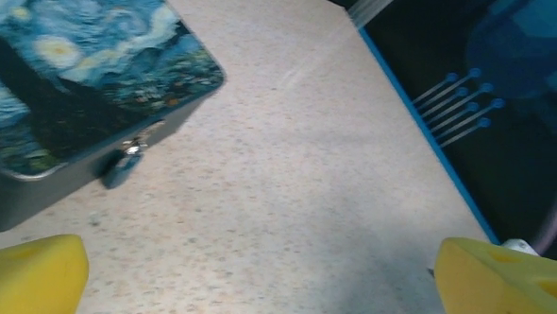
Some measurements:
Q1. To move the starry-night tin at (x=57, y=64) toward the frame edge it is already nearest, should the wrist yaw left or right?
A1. right

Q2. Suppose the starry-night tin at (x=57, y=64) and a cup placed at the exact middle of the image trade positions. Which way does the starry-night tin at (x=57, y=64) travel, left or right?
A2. right

